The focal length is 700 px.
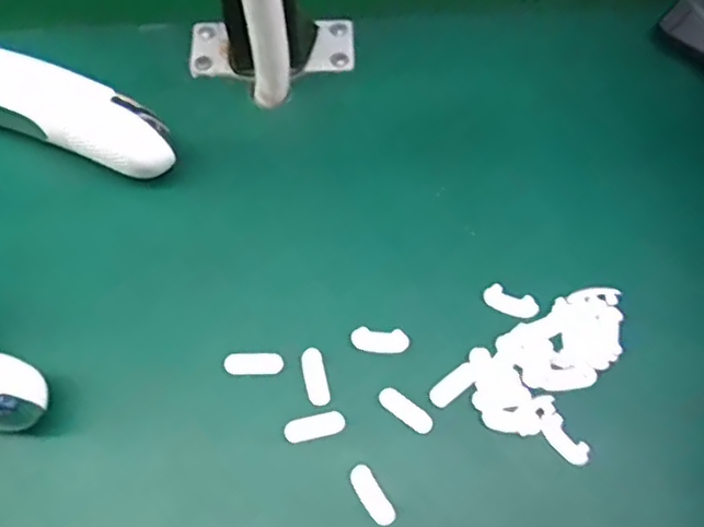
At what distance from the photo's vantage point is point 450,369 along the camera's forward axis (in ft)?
1.146

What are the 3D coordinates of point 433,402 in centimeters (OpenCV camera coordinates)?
(4.0, 6.8, 33.9)

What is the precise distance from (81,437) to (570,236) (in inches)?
10.76

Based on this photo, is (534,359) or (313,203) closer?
(534,359)

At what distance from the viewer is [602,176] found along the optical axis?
39.7 cm

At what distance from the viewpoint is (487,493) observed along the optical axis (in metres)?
0.326

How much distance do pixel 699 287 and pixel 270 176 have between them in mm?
244

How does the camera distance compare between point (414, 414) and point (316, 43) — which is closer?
point (414, 414)

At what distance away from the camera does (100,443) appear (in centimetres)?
33.7

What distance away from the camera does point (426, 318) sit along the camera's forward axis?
359 millimetres

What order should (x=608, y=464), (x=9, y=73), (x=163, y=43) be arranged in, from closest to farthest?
(x=608, y=464) → (x=9, y=73) → (x=163, y=43)

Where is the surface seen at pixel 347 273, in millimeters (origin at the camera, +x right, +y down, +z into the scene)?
(-2, 5, 366)

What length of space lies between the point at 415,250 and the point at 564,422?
0.380 feet

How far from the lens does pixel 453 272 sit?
14.63 inches

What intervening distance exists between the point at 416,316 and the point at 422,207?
0.222ft

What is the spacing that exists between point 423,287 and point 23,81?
9.33 inches

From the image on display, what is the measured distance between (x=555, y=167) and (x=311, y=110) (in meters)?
0.147

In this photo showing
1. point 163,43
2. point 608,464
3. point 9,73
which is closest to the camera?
point 608,464

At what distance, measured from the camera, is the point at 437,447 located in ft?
1.088

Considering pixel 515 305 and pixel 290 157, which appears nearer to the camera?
pixel 515 305

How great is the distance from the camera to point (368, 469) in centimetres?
32.6

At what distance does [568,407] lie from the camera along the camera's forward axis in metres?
0.336

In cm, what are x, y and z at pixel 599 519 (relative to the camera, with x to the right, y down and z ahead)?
(11.5, 11.9, 32.1)
